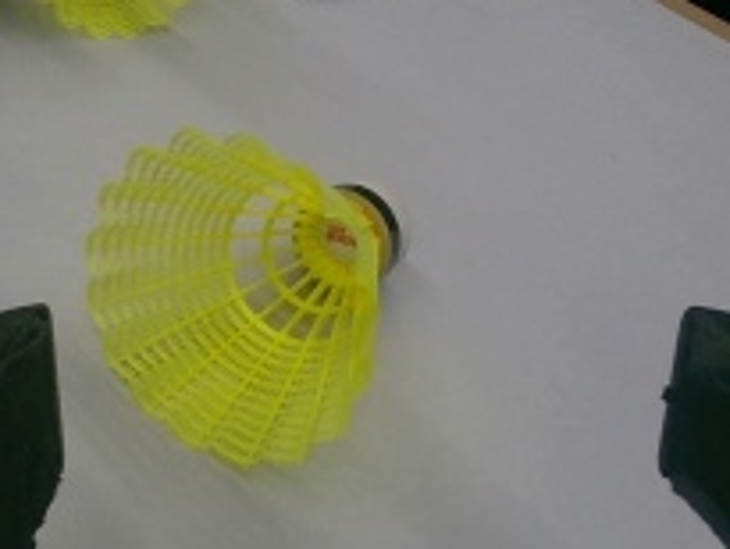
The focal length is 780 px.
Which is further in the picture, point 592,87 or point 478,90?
point 592,87

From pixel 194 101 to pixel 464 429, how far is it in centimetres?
13.5

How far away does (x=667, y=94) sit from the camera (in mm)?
353

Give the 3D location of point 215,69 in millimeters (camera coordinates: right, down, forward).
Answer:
(-51, -70, 262)

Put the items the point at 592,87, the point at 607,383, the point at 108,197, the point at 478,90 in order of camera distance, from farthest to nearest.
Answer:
the point at 592,87 > the point at 478,90 > the point at 607,383 > the point at 108,197

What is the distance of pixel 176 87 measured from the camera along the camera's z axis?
9.72 inches

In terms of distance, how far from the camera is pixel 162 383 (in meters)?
0.162

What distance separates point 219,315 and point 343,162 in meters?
0.086

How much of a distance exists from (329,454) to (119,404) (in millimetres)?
46

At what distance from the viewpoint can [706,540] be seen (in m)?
0.181

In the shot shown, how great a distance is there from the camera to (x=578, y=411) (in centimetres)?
19.7

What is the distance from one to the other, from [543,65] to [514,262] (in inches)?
5.39

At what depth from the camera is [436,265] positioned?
221mm

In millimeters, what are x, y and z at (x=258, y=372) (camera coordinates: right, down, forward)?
(-24, 22, 170)

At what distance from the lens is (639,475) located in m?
0.189

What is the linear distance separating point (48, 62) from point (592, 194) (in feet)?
0.608

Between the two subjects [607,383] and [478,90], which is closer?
[607,383]

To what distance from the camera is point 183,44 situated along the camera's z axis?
26.7cm

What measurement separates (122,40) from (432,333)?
0.484 ft

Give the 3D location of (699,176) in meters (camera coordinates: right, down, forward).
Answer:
(0.125, -0.037, 0.306)

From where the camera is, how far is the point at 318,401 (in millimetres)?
159

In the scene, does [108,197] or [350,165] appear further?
[350,165]

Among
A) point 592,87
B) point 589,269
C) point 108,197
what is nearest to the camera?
point 108,197
